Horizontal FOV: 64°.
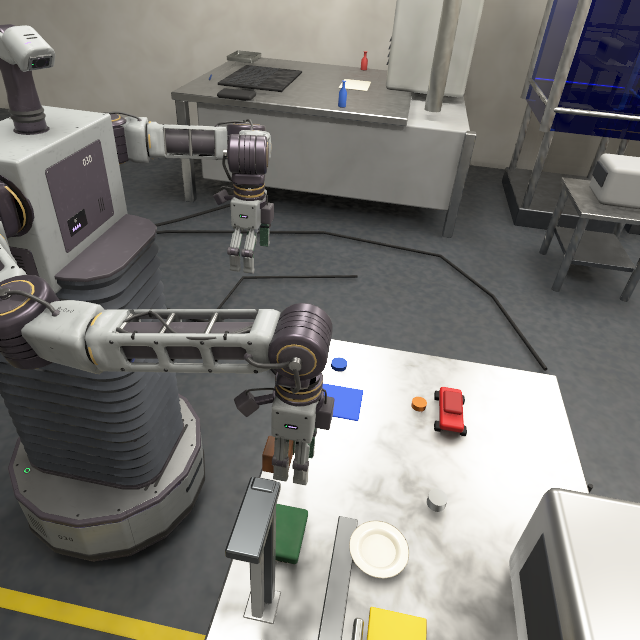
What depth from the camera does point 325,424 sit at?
0.693 m

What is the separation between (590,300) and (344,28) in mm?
3061

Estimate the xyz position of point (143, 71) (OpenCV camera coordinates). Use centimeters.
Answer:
(-168.9, -237.8, 487.8)

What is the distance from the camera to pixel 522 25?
13.518ft

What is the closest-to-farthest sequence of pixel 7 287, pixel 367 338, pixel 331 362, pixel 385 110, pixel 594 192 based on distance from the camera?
pixel 7 287, pixel 331 362, pixel 367 338, pixel 594 192, pixel 385 110

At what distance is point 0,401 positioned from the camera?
2.130 m

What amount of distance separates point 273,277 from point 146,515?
5.588 feet

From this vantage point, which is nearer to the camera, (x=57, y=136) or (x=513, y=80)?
(x=57, y=136)

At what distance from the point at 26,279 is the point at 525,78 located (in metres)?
4.666

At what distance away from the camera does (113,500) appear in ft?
4.961

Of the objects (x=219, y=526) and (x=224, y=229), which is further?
(x=224, y=229)

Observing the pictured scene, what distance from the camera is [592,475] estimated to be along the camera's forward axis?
2012 mm

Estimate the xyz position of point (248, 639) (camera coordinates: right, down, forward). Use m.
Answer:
(-0.107, 0.480, 0.765)

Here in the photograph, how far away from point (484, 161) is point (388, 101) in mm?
1702

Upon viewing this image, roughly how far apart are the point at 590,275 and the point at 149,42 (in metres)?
4.274

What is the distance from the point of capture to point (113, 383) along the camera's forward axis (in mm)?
1293

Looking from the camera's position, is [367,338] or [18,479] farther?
[367,338]

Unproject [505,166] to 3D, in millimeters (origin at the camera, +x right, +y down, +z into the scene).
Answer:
(1741, -1441, 4783)

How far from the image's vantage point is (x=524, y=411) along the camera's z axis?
1.182 m

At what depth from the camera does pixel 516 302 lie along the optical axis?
297.7cm

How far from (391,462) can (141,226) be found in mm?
837

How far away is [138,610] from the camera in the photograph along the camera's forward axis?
151.4 cm

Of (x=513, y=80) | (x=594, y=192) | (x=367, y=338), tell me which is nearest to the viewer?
(x=367, y=338)
